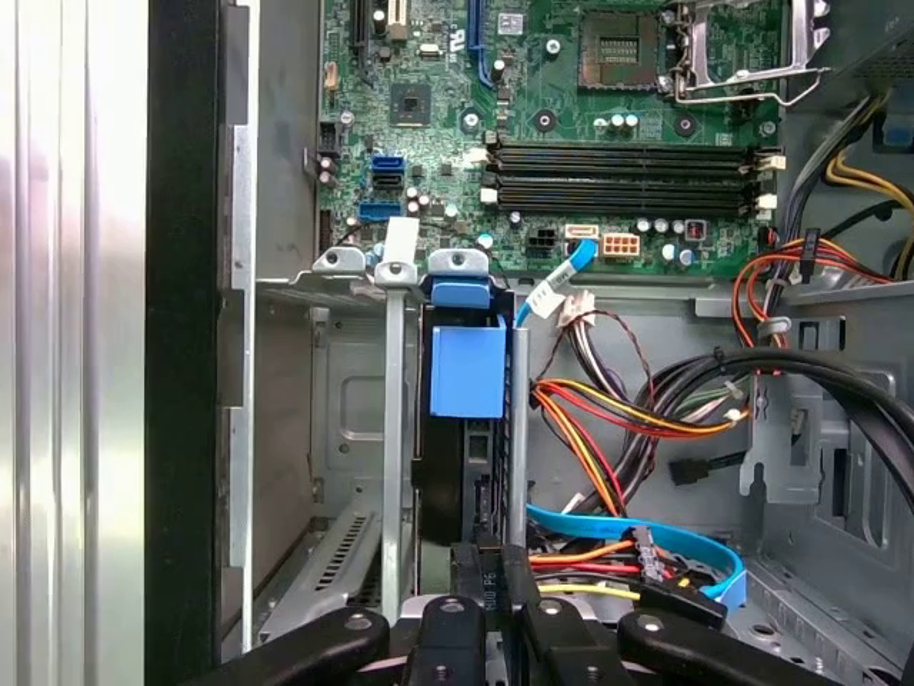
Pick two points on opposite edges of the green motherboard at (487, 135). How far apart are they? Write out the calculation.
Physical size ≈ 24.1 cm
Endpoints: (322, 133), (777, 140)
Size in pixels = √((777 − 322)² + (140 − 133)²) = 455 px
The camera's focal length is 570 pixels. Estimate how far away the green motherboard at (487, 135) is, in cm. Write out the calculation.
Distance = focal length × physical size / size in pixels = 570 × 24.1 / 455 = 30.2 cm
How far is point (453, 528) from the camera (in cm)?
16.8
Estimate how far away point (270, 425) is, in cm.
24.1
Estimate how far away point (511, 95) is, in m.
0.299
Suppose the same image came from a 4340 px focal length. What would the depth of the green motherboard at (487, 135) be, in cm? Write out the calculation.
Distance = focal length × physical size / size in pixels = 4340 × 24.1 / 455 = 229.9 cm
